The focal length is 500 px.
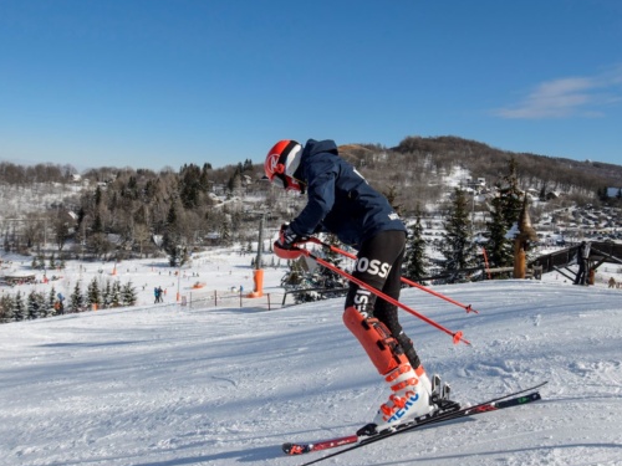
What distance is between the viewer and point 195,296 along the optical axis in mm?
43091

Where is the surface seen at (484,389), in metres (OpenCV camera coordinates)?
(1.50, 1.36, 4.43)

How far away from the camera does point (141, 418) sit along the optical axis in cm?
502

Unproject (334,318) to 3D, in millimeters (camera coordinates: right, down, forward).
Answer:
(496, 1893, 11118)

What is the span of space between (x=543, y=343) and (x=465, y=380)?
1.45 metres

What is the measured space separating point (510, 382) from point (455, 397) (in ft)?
1.84

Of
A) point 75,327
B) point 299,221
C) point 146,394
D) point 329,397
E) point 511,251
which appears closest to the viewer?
point 299,221

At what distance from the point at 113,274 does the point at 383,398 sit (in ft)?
259

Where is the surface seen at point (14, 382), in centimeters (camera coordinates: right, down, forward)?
(-457, 230, 764)

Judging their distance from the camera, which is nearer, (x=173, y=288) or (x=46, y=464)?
(x=46, y=464)

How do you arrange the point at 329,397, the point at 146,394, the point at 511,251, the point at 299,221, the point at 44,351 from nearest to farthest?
the point at 299,221, the point at 329,397, the point at 146,394, the point at 44,351, the point at 511,251

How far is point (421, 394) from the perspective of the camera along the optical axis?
3.52 m

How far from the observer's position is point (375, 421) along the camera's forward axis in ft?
11.5

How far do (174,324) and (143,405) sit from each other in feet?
27.0

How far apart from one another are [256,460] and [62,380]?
5.04 m

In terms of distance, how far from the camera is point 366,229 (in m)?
3.69

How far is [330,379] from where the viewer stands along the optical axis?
5558 millimetres

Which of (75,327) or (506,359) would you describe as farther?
(75,327)

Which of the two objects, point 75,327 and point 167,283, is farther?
point 167,283

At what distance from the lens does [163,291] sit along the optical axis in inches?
2294

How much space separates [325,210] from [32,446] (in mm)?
3471

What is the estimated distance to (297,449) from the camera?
11.3 ft

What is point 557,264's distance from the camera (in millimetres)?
26983
